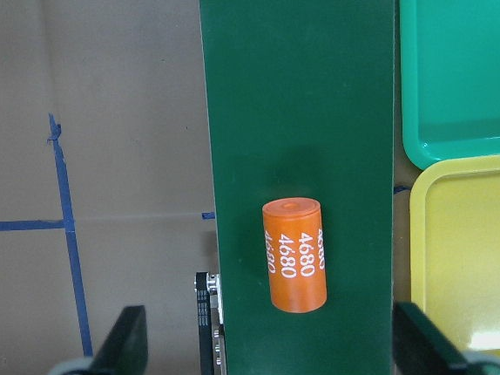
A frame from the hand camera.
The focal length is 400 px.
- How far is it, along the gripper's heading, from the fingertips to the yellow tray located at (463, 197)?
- Approximately 0.243 meters.
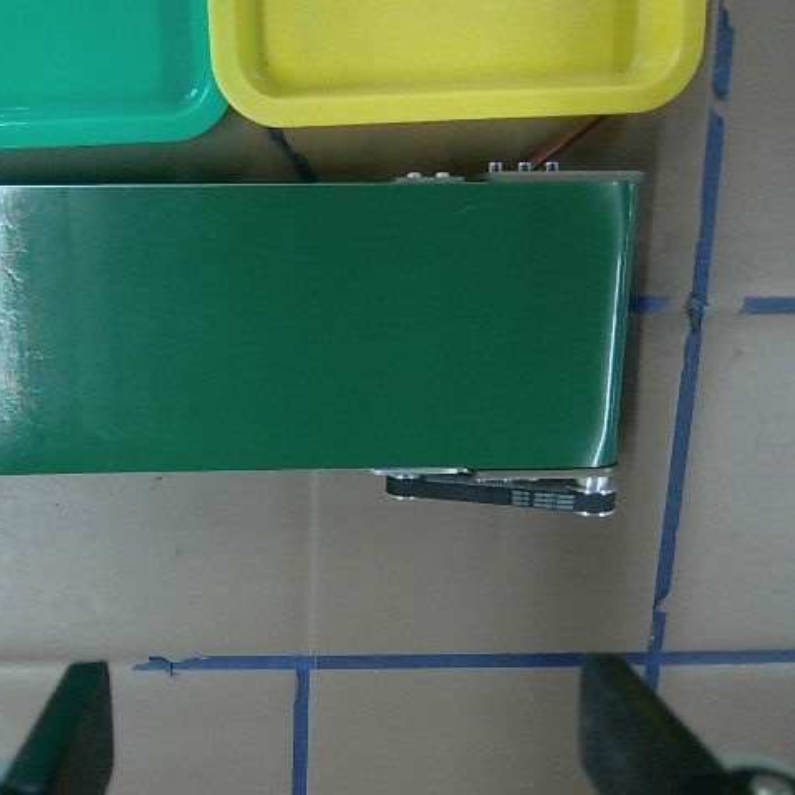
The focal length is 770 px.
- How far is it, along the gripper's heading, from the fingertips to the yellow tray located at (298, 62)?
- Approximately 0.288 meters.
